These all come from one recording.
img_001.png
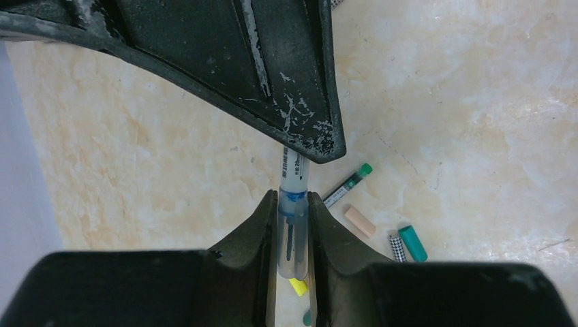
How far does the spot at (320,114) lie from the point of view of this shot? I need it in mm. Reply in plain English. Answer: Along the camera's viewing axis, the spot at (320,114) is 103 millimeters out.
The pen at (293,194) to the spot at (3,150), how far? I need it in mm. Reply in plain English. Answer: Between the pen at (293,194) and the spot at (3,150), the distance is 583 millimeters.
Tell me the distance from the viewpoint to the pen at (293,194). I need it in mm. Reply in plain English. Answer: Measured from the camera, the pen at (293,194) is 120 millimeters away.
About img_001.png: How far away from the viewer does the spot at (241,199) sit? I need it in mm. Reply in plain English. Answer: The range from the camera to the spot at (241,199) is 324 millimeters.
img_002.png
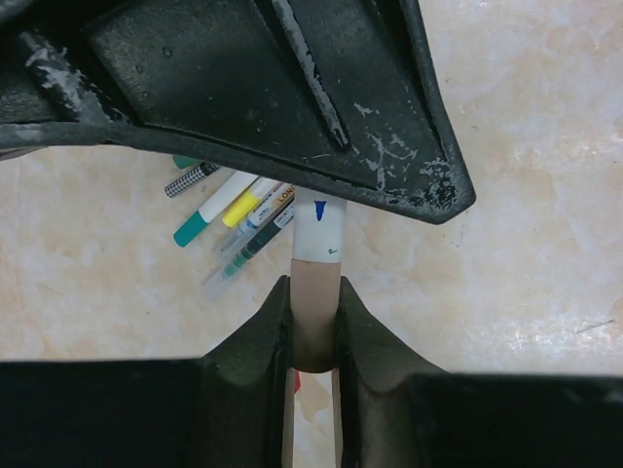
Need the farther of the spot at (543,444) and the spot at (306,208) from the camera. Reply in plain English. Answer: Between the spot at (306,208) and the spot at (543,444), the one that lies farther from the camera is the spot at (306,208).
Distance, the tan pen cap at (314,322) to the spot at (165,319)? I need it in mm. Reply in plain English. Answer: The segment joining the tan pen cap at (314,322) and the spot at (165,319) has a length of 256 millimeters.
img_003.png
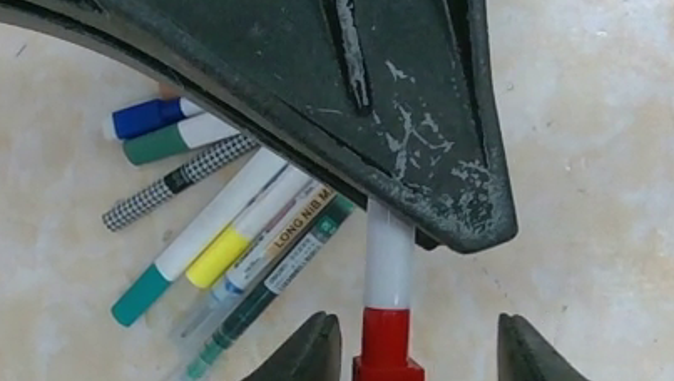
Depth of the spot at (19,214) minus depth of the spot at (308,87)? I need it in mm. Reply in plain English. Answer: The distance from the camera to the spot at (19,214) exceeds that to the spot at (308,87) by 236 millimeters.
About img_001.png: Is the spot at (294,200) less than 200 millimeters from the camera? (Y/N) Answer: Y
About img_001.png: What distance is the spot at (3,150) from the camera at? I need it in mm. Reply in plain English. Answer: The distance between the lens and the spot at (3,150) is 468 millimeters.
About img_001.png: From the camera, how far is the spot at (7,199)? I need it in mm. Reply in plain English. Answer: From the lens, the spot at (7,199) is about 460 millimeters away.
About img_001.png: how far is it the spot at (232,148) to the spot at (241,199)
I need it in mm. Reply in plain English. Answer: The vector from the spot at (232,148) to the spot at (241,199) has a length of 58 millimeters.
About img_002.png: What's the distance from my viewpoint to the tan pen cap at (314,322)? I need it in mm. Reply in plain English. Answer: The range from the camera to the tan pen cap at (314,322) is 108 millimeters.
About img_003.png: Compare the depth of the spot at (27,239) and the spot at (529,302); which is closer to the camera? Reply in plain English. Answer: From the camera's viewpoint, the closer of the spot at (27,239) and the spot at (529,302) is the spot at (529,302).
